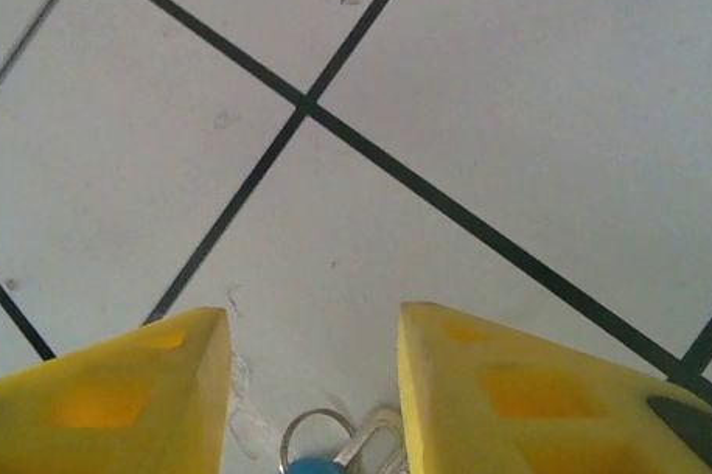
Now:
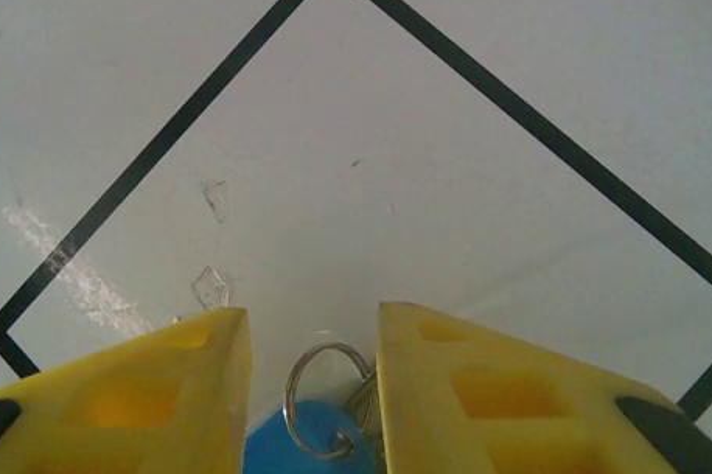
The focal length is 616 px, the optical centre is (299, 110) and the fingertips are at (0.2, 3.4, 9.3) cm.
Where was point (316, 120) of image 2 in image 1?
[303, 232]
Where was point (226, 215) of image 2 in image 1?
[244, 311]
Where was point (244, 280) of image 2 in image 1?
[260, 361]
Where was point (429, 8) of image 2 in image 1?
[380, 138]
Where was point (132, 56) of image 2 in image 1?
[173, 195]
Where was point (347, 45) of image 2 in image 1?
[322, 173]
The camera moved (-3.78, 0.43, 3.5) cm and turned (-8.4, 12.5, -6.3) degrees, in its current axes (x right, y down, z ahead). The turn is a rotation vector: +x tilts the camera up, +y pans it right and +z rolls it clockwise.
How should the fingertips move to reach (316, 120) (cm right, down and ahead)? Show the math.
In image 1: (303, 232)
Lens distortion: small
With the camera's turn undone = (303, 232) rotated by (8.4, -12.5, 6.3) degrees = (159, 134)
Disparity in x = 159 − 316 = -157 px
Pixels from centre = 159 − 299 = -140 px
Depth = (focal length × move right − pixels from centre × move ahead) ÷ disparity = (616 × (-3.78) − (-140) × 3.5) ÷ (-157) = (-2328.48 − (-490)) ÷ (-157) = -1838.48 ÷ (-157) = 11.7 cm
Right of the camera = (x − centre x) × depth ÷ focal length = (316 − 299) × 11.7 ÷ 616 = 0.3 cm
Down from the camera = (y − centre y) × depth ÷ focal length = (120 − 110) × 11.7 ÷ 616 = 0.2 cm
From the fingertips = (right, down, depth) − fingertips = (0.3, 0.2, 11.7) − (0.2, 3.4, 9.3) = (0.1, -3.2, 2.4) cm
Is that point where the fingertips would close? no
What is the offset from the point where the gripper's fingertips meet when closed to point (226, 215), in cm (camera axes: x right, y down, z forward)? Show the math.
In image 1: (244, 311)
Lens distortion: small
With the camera's turn undone = (244, 311) rotated by (8.4, -12.5, 6.3) degrees = (91, 207)
Disparity in x = 91 − 226 = -135 px
Pixels from centre = 91 − 299 = -208 px
Depth = (focal length × move right − pixels from centre × move ahead) ÷ disparity = (616 × (-3.78) − (-208) × 3.5) ÷ (-135) = (-2328.48 − (-728)) ÷ (-135) = -1600.48 ÷ (-135) = 11.9 cm
Right of the camera = (x − centre x) × depth ÷ focal length = (226 − 299) × 11.9 ÷ 616 = -1.4 cm
Down from the camera = (y − centre y) × depth ÷ focal length = (215 − 110) × 11.9 ÷ 616 = 2.0 cm
From the fingertips = (right, down, depth) − fingertips = (-1.4, 2.0, 11.9) − (0.2, 3.4, 9.3) = (-1.6, -1.4, 2.6) cm
Is that point where the fingertips would close? no
